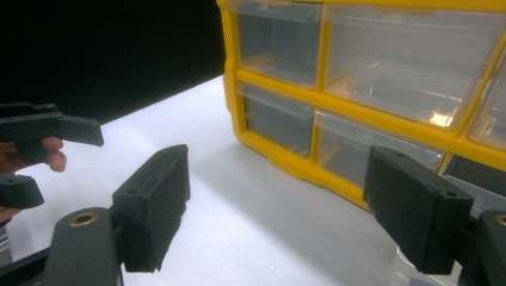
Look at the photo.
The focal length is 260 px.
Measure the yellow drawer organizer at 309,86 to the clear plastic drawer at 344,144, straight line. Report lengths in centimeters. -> 7
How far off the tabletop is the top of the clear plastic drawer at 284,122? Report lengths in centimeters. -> 10
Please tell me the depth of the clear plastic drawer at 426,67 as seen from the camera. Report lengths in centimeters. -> 19
